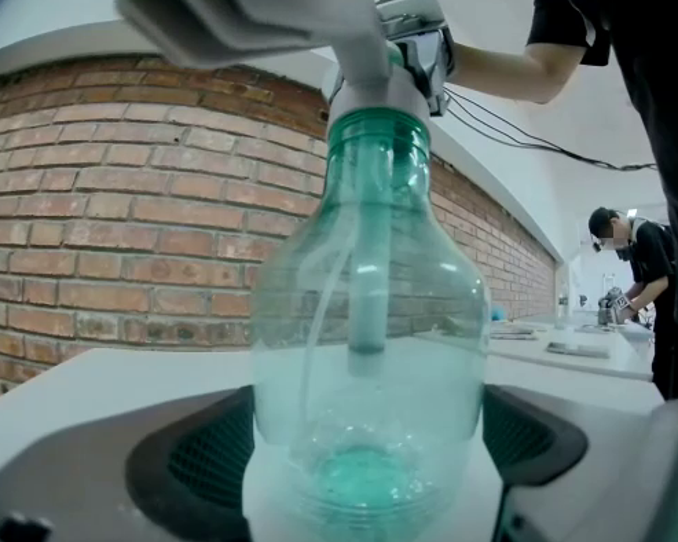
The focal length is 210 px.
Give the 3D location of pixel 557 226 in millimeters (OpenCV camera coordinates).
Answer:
(2235, -535, 1449)

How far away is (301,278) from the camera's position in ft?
0.263

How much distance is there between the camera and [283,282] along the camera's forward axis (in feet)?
0.271

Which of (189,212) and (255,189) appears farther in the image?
(255,189)

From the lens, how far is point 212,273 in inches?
15.75

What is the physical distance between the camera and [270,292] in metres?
0.086

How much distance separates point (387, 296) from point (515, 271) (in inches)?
59.36

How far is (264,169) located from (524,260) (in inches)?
67.53

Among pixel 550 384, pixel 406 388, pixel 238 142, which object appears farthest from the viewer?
pixel 238 142

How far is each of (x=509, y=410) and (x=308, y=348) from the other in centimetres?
8.8

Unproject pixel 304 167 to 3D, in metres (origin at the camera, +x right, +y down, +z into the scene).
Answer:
(-0.091, -0.261, 0.506)

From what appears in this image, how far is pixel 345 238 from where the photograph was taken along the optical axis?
0.280 feet

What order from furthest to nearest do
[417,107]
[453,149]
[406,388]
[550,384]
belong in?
[453,149] > [550,384] > [417,107] > [406,388]

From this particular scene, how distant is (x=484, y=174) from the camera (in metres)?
0.724

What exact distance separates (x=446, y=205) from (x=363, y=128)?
2.641 ft

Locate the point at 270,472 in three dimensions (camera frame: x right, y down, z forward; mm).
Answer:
(-59, 148, 115)

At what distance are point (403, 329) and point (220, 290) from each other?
0.422 metres

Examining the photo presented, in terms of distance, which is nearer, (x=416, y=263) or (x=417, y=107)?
(x=416, y=263)

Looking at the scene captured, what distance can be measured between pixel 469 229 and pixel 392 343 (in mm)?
963

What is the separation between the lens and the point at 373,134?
87 millimetres

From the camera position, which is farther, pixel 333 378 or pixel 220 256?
pixel 220 256

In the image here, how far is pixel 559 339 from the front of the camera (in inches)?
15.98

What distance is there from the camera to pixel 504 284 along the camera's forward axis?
976 mm
